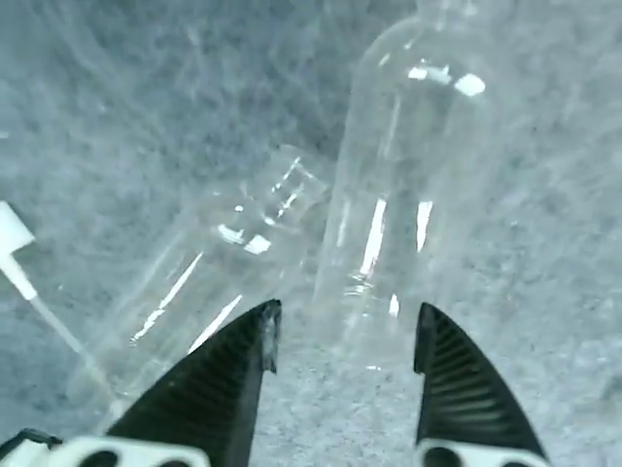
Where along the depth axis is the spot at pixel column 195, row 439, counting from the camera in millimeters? ~80 mm
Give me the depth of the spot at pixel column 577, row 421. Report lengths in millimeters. ~189 mm
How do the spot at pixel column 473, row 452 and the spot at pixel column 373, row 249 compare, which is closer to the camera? The spot at pixel column 473, row 452
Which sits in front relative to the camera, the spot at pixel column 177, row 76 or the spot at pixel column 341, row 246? The spot at pixel column 177, row 76
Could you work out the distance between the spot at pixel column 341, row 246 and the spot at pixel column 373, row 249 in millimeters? ~12 mm
